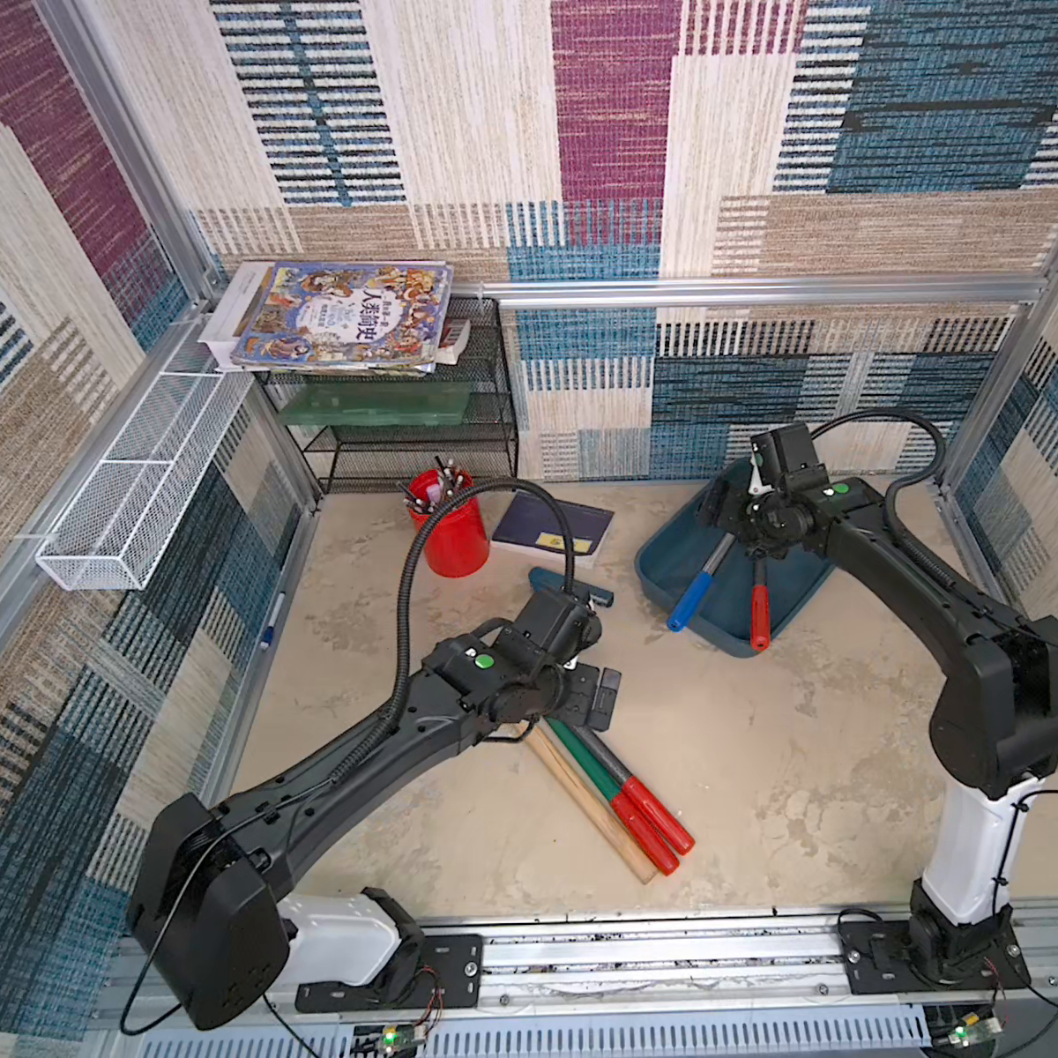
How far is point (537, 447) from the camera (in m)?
1.213
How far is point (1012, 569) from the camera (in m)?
1.098
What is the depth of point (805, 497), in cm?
67.0
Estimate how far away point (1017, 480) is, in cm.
108.1
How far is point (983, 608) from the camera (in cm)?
53.9
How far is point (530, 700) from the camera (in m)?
0.590
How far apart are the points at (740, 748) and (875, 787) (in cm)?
17.9
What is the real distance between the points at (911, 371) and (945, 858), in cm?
77.7
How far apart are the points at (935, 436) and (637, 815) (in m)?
0.573
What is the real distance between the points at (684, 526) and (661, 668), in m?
0.240
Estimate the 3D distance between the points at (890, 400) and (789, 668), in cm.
50.8
